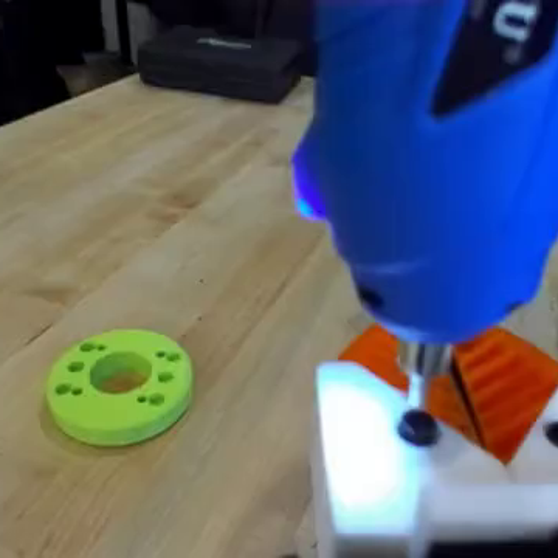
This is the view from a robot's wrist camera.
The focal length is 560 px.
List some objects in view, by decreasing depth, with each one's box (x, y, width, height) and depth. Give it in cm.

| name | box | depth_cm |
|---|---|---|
| black tool case | [138, 26, 163, 78] | 85.8 |
| green plastic ring | [45, 330, 147, 116] | 37.3 |

